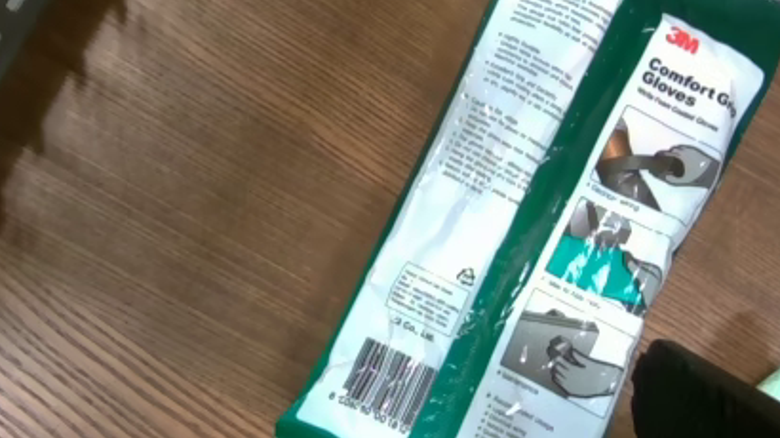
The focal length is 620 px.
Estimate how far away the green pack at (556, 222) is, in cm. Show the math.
Real span ≈ 12.3 cm
Endpoints: (422, 155), (667, 277)
Span in the image = sqrt((667 - 422)^2 + (277 - 155)^2) = 274 px
Distance from the camera = focal length * real span / span in the image = 620 * 12.3 / 274 = 27.8 cm
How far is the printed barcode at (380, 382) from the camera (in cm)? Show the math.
Real span ≈ 3.5 cm
Endpoints: (352, 369), (423, 402)
Span in the image = sqrt((423 - 352)^2 + (402 - 369)^2) = 78 px
Distance from the camera = focal length * real span / span in the image = 620 * 3.5 / 78 = 27.8 cm
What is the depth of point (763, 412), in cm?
7.1
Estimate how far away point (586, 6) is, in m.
0.285
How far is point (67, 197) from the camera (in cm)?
28.5
